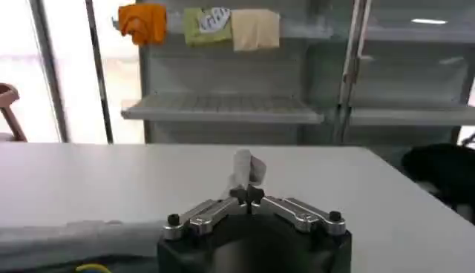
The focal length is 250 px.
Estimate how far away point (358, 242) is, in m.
0.293
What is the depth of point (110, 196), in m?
0.366
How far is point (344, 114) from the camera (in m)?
1.004
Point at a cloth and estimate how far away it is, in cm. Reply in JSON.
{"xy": [142, 17], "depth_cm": 94.5}
